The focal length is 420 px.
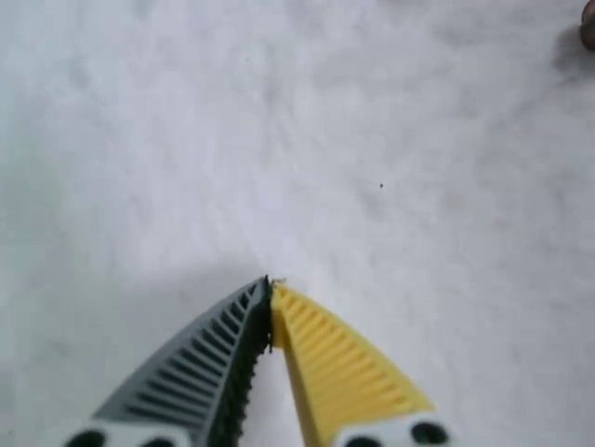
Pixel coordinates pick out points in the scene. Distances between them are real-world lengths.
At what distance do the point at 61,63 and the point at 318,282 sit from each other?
0.410 feet

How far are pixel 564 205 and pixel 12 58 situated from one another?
205mm

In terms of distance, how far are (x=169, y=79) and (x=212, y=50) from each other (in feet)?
0.062

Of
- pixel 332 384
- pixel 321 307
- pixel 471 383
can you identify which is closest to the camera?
pixel 332 384

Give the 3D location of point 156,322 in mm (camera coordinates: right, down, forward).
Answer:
(-48, 33, 143)

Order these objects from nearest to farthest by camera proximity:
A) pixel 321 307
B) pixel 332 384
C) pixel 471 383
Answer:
1. pixel 332 384
2. pixel 321 307
3. pixel 471 383

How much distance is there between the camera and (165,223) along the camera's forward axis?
147mm

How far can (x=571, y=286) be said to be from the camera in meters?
0.134

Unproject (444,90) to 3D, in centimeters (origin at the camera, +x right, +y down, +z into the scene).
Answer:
(5.0, -4.6, 14.5)

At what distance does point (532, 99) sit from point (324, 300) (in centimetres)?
9.7

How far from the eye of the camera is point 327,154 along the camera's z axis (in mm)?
145

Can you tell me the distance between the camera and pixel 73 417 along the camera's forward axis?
0.141 meters

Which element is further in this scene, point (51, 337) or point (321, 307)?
point (51, 337)

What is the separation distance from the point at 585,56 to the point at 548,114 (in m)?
0.025

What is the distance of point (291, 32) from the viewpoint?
0.152 m

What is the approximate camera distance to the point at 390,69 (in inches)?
5.80

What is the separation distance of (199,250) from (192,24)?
0.083 meters

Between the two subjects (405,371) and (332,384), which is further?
(405,371)

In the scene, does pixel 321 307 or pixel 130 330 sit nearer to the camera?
pixel 321 307

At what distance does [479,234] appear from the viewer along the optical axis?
0.138m

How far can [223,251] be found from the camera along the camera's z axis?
0.144 metres

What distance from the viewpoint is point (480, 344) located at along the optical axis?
0.441 ft

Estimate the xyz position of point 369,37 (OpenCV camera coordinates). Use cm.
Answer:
(2.5, -6.6, 14.9)
